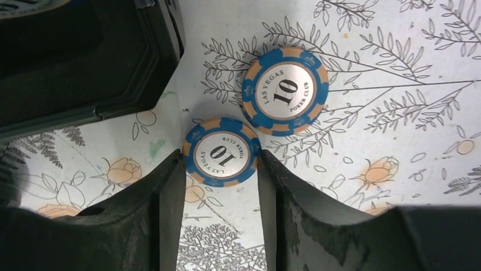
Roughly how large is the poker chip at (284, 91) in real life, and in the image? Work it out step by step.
Physical size ≈ 3.9 cm
Endpoints: (242, 91), (327, 91)
Size in the image = 327 - 242 = 85 px
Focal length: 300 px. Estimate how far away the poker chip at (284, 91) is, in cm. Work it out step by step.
Depth = focal length × physical size / size in the image = 300 × 3.9 / 85 = 13.8 cm
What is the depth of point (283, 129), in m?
0.145
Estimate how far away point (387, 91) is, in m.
0.145
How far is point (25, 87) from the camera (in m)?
0.083
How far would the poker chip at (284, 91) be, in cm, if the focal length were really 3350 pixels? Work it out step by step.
Depth = focal length × physical size / size in the image = 3350 × 3.9 / 85 = 153.7 cm
